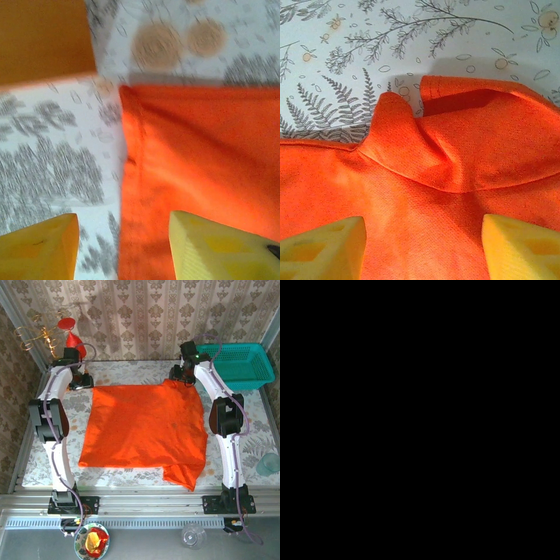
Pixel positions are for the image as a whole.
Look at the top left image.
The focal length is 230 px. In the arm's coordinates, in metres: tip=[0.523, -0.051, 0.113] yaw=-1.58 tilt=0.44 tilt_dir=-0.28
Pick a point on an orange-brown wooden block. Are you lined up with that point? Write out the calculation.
Orange-brown wooden block: at (6, 41)
Where the gripper would land: (109, 179)
Error right in the picture: about -0.070 m
Error up in the picture: about 0.102 m
Picture right, in the arm's axes = (cos(yaw), sin(yaw)) = (cos(-1.58), sin(-1.58)) = (-0.009, -1.000)
Picture up, in the arm's axes = (-sin(yaw), cos(yaw)) = (1.000, -0.009)
Move = error right * picture right + error up * picture up = -0.070 * (-0.009, -1.000) + 0.102 * (1.000, -0.009) = (0.103, 0.069) m
Target = tip + move = (0.523, -0.051) + (0.103, 0.069) = (0.626, 0.018) m
Length of the move = sqrt(0.103^2 + 0.069^2) = 0.124 m
Lined up (within 0.02 m)? 0.124 >= 0.02, so no
